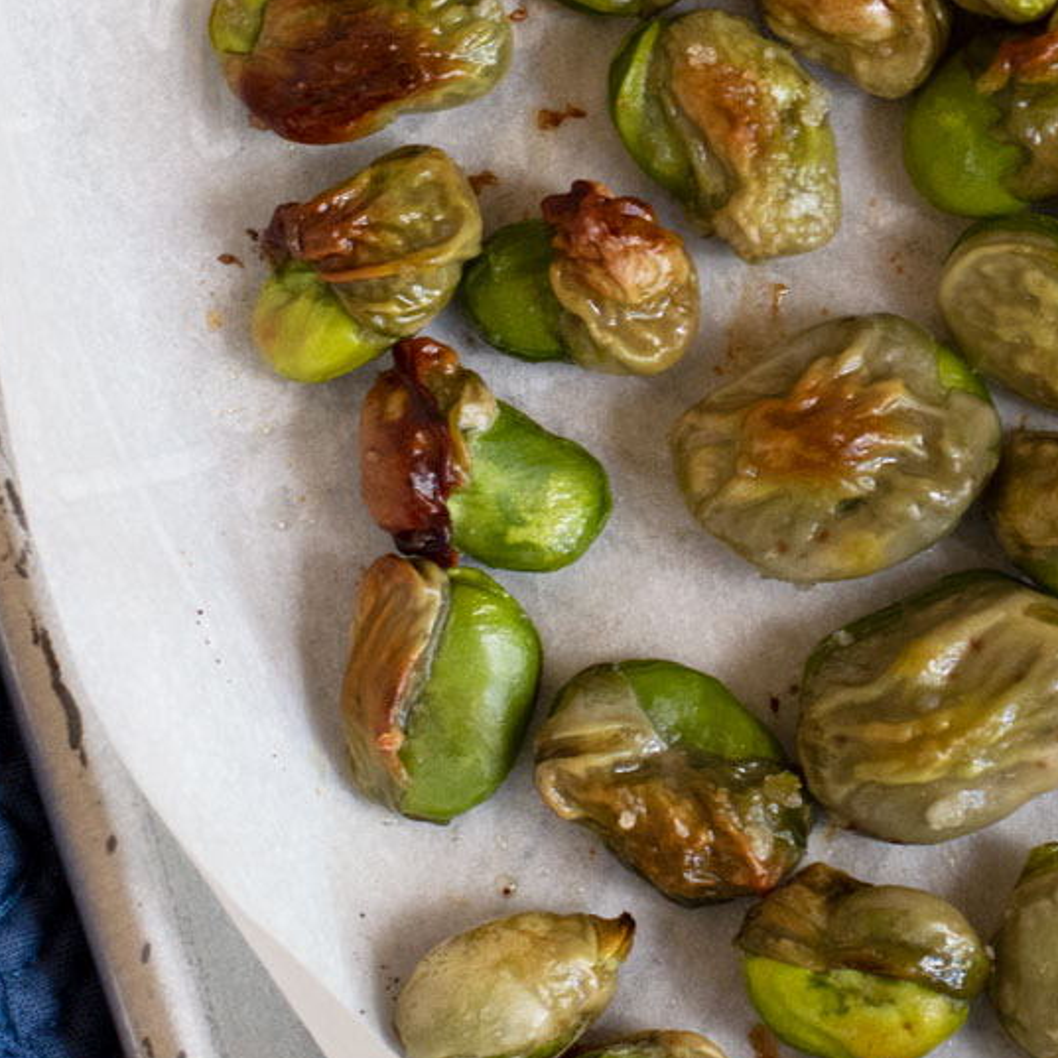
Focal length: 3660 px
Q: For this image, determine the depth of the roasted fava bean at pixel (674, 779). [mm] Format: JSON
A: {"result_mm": 299}
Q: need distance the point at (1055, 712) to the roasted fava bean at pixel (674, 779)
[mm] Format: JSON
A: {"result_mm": 32}
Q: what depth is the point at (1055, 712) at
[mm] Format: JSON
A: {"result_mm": 298}
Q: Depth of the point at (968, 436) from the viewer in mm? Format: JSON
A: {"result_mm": 304}
